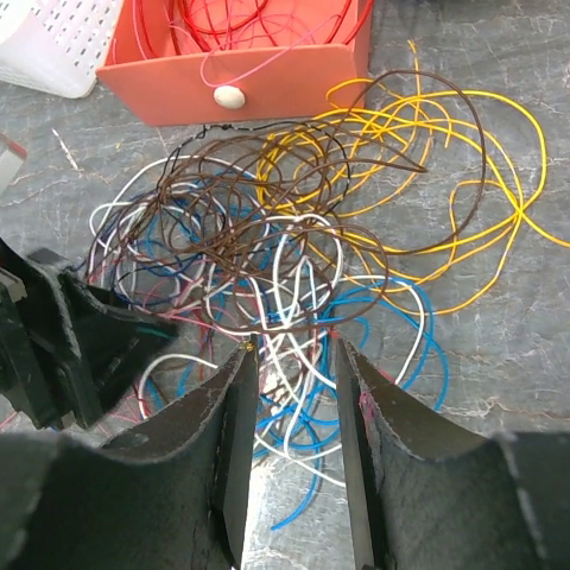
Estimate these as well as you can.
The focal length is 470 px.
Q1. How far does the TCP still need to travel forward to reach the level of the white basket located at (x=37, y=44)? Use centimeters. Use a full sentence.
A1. Projected onto the approach axis, the distance from the fingertips to the white basket located at (x=37, y=44) comes to 26.8 centimeters.

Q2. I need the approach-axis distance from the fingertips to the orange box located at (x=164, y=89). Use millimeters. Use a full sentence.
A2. Moving straight along its axis, the tool tip reaches the level of the orange box located at (x=164, y=89) after 242 millimeters.

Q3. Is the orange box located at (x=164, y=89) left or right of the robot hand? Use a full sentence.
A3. With the gripper as reference, the orange box located at (x=164, y=89) sits to the left.

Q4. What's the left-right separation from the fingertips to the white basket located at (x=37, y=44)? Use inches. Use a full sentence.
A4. Lining my fingers up with the white basket located at (x=37, y=44) takes a sideways move of 7.4 inches to the left.

